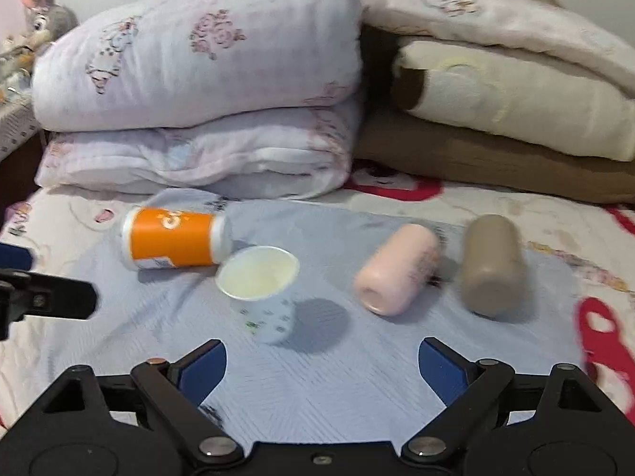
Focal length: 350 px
The width of the pink tumbler at (393, 276) is 2.5 in.
Out of the beige tumbler at (493, 271) and the patterned bedsheet at (612, 240), closest to the camera is the beige tumbler.
